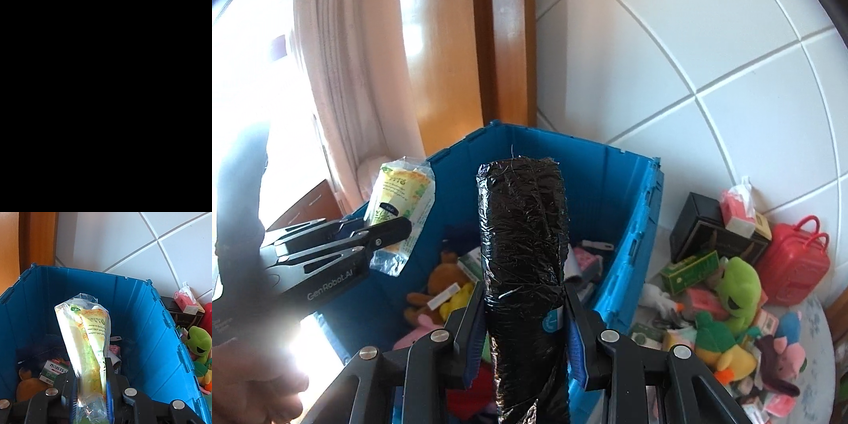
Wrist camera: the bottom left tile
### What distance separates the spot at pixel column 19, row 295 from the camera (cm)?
38.0 centimeters.

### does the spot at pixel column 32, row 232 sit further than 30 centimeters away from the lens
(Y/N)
Y.

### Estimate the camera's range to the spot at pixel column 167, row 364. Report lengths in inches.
12.7 inches.

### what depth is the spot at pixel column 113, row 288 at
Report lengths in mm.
570 millimeters.

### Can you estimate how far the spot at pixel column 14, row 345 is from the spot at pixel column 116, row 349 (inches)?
14.0 inches.

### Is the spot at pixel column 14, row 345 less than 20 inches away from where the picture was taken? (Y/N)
Y.

